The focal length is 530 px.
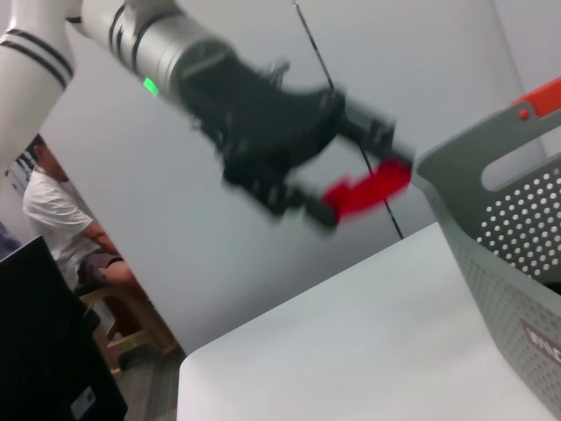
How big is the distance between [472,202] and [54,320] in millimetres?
647

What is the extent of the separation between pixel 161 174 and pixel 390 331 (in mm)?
369

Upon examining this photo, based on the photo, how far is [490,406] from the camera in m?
0.439

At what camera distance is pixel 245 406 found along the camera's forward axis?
1.957 feet

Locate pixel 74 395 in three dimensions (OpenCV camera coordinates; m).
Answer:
(-0.331, 0.283, 0.836)

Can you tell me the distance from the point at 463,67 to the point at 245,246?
394mm

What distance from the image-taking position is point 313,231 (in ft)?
2.586

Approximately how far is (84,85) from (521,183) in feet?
1.724

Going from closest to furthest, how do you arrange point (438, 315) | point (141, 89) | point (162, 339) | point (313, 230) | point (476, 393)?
point (476, 393)
point (438, 315)
point (141, 89)
point (313, 230)
point (162, 339)

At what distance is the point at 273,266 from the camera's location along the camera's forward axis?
31.40 inches

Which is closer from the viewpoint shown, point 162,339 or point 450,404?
point 450,404

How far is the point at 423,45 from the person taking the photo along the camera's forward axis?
0.714 metres

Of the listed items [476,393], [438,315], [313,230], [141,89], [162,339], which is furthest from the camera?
[162,339]

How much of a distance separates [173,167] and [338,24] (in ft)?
0.950

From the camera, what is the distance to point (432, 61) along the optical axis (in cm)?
72.3

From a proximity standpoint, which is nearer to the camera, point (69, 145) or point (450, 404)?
point (450, 404)

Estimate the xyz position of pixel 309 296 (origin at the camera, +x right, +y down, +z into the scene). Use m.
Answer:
(0.034, 0.117, 0.750)

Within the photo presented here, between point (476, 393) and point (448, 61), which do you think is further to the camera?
point (448, 61)

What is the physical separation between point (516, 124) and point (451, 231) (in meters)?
0.147

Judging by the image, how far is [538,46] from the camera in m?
0.672

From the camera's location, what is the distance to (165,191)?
740 mm

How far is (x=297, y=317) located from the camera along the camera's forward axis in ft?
2.348

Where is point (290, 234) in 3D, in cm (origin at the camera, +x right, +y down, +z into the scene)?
(0.7, 3.1, 78.5)
